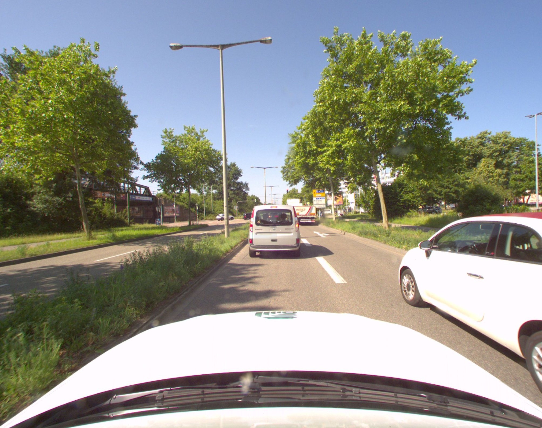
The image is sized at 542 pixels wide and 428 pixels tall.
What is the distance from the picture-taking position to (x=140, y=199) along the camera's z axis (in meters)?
57.1

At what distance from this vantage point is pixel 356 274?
6.33 m

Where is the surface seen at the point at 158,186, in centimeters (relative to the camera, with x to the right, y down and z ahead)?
(-1529, -369, 3555)

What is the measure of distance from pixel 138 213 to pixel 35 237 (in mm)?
40963

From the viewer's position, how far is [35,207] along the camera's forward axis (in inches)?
1063

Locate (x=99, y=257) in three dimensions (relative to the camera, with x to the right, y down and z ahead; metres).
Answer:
(-6.88, 1.73, 10.45)

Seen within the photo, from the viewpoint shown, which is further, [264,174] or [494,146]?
[494,146]

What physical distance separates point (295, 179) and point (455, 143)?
30780 millimetres

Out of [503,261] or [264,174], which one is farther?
[264,174]

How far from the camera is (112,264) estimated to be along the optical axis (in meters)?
8.66

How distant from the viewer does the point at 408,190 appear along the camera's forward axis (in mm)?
30562

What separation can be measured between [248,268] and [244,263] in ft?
1.72

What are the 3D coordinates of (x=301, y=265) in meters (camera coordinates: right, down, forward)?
(0.86, 1.47, 7.42)

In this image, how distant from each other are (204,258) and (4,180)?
3122 centimetres

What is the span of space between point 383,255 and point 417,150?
801 cm

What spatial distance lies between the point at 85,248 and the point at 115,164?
7818mm

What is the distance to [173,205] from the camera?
58.2 m

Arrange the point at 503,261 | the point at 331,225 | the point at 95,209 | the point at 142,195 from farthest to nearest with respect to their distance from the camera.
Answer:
the point at 142,195 → the point at 95,209 → the point at 331,225 → the point at 503,261

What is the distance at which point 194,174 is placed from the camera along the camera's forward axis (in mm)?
32816

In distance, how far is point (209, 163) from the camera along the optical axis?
33005mm

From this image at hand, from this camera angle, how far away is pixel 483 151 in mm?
72583

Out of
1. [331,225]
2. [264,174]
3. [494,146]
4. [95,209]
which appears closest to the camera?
[331,225]

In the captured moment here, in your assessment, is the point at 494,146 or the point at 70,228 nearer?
the point at 70,228
